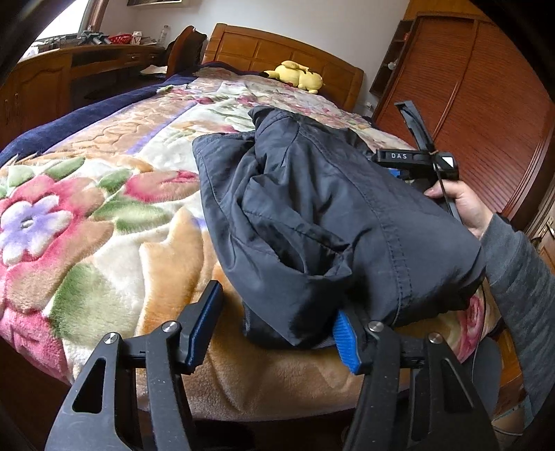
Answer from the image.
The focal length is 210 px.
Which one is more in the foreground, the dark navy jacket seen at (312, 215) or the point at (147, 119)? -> dark navy jacket seen at (312, 215)
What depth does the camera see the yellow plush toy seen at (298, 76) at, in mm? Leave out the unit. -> 1277
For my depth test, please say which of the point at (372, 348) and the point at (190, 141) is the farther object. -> point at (190, 141)
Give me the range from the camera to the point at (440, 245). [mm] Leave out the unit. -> 97
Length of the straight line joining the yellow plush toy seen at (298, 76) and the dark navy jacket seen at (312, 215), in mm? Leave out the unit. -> 1646
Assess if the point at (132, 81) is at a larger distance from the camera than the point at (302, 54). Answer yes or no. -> No.
